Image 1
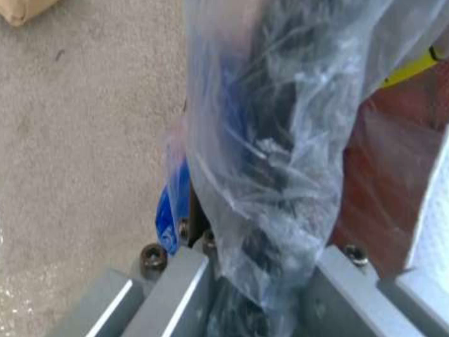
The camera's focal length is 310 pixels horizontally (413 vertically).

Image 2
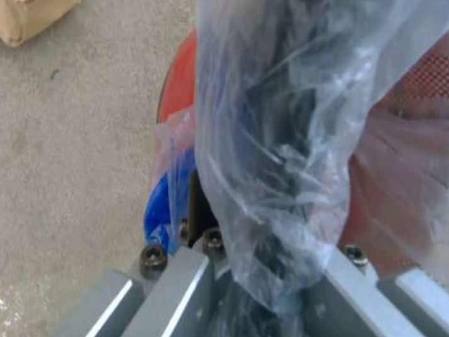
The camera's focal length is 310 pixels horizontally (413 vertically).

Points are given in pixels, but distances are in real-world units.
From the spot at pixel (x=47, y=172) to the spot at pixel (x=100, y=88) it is 10.6 centimeters.
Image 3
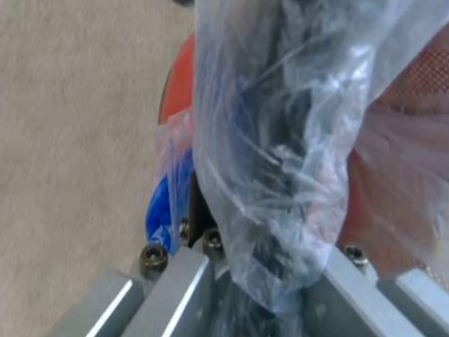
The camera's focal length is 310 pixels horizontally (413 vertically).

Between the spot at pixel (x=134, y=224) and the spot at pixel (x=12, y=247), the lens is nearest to the spot at pixel (x=12, y=247).
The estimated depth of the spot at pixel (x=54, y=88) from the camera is 38.4 centimeters.
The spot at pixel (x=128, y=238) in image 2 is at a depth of 42.0 centimeters.
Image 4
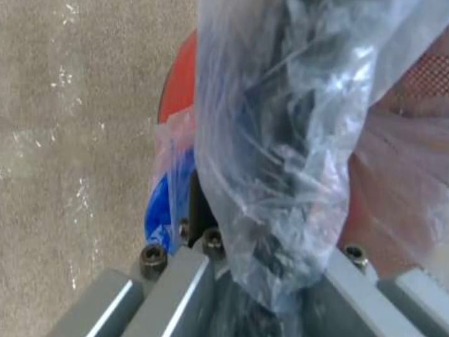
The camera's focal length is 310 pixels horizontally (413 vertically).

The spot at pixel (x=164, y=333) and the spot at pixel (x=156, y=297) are 0.9 centimeters apart.
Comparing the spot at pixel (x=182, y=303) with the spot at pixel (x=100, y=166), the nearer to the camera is the spot at pixel (x=182, y=303).
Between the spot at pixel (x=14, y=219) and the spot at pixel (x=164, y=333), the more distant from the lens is the spot at pixel (x=14, y=219).
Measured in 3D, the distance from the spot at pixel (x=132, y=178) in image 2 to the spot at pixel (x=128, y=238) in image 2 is 6.3 centimeters.
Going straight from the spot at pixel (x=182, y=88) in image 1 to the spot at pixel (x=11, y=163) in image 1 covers 22.1 centimeters.
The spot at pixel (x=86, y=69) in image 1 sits 37.1 centimeters from the camera.
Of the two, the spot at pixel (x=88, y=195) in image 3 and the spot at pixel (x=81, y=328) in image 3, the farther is the spot at pixel (x=88, y=195) in image 3.
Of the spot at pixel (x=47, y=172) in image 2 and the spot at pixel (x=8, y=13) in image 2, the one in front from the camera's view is the spot at pixel (x=8, y=13) in image 2.
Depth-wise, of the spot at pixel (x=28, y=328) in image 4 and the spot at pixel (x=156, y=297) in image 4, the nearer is the spot at pixel (x=156, y=297) in image 4.
